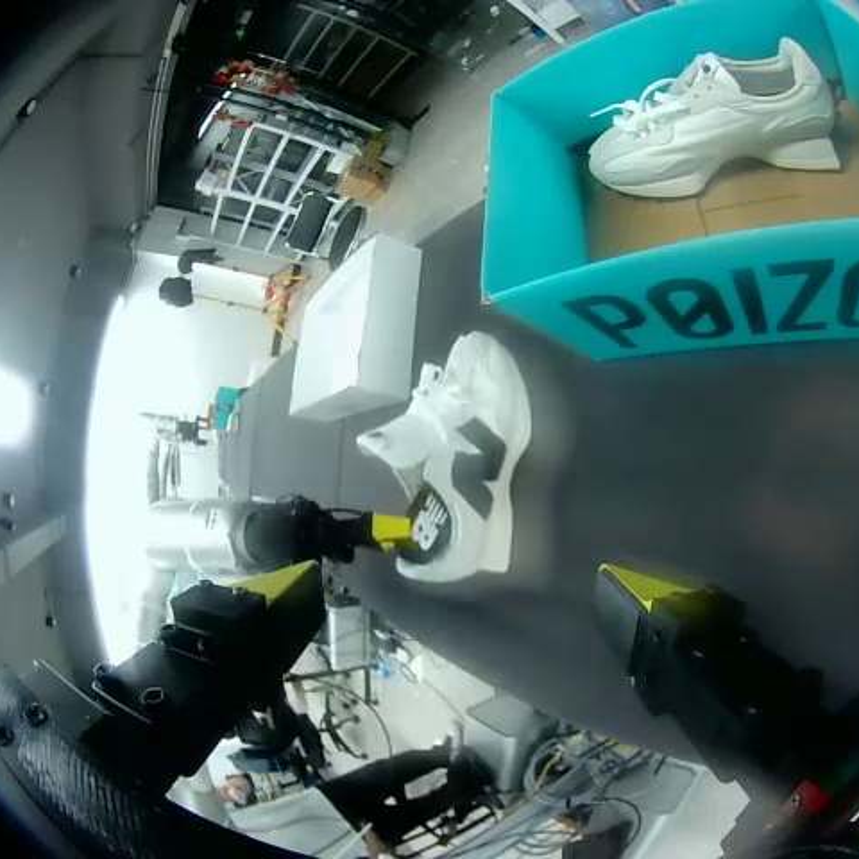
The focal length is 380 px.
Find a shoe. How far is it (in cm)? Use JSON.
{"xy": [453, 448], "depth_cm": 38.5}
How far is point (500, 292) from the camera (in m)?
0.245
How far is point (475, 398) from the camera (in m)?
0.405
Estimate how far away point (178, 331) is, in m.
3.539
